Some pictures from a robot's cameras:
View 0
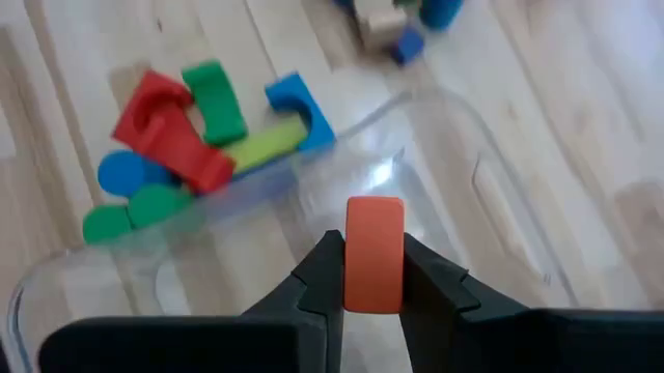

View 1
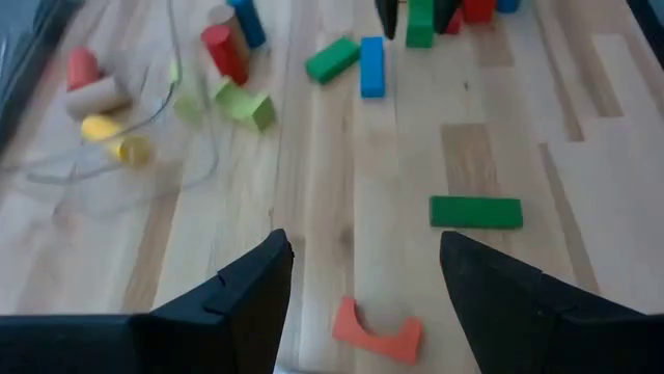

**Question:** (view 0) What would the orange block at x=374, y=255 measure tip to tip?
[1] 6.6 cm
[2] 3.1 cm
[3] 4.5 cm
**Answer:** 2

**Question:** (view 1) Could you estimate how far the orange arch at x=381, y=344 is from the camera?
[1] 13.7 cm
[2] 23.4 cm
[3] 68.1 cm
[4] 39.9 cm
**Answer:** 2

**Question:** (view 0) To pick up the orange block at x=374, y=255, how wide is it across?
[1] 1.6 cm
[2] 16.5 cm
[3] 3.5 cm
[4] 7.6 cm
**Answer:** 1

